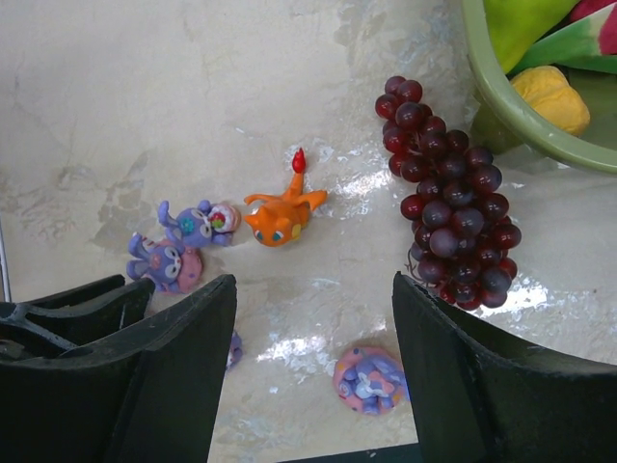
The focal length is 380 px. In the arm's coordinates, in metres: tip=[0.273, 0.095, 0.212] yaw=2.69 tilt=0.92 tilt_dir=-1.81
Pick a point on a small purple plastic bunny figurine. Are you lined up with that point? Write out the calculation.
Small purple plastic bunny figurine: pixel (159, 262)
Where the gripper would land if lowered straight down: (373, 260)
Offset right in the picture ≈ -0.180 m
Offset up in the picture ≈ -0.002 m
Picture right, in the arm's axes = (cos(yaw), sin(yaw)) = (cos(2.69), sin(2.69)) = (-0.900, 0.436)
Picture up, in the arm's axes = (-sin(yaw), cos(yaw)) = (-0.436, -0.900)
Move = offset right × picture right + offset up × picture up = -0.180 × (-0.900, 0.436) + (-0.002) × (-0.436, -0.900) = (0.163, -0.077) m
Goal = tip + move = (0.273, 0.095) + (0.163, -0.077) = (0.436, 0.018) m
Distance to move = √(0.163² + (-0.077)²) = 0.180 m
Lined up (within 0.02 m)? 0.180 ≥ 0.02, so no
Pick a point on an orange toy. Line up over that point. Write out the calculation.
Orange toy: pixel (280, 221)
Where the gripper would land if lowered straight down: (373, 260)
Offset right in the picture ≈ -0.066 m
Offset up in the picture ≈ 0.033 m
Picture right, in the arm's axes = (cos(yaw), sin(yaw)) = (cos(2.69), sin(2.69)) = (-0.900, 0.436)
Picture up, in the arm's axes = (-sin(yaw), cos(yaw)) = (-0.436, -0.900)
Move = offset right × picture right + offset up × picture up = -0.066 × (-0.900, 0.436) + 0.033 × (-0.436, -0.900) = (0.045, -0.058) m
Goal = tip + move = (0.273, 0.095) + (0.045, -0.058) = (0.318, 0.037) m
Distance to move = √(0.045² + (-0.058)²) = 0.073 m
Lined up before moving (within 0.02 m)? 0.073 ≥ 0.02, so no
